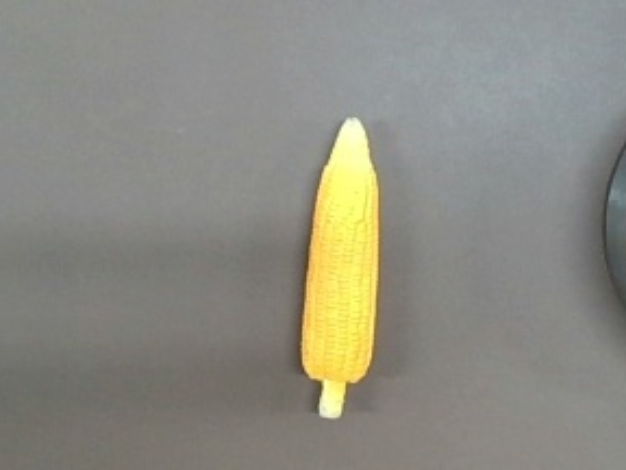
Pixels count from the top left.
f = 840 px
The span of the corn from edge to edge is five centimetres.
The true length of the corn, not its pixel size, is twenty-one centimetres.
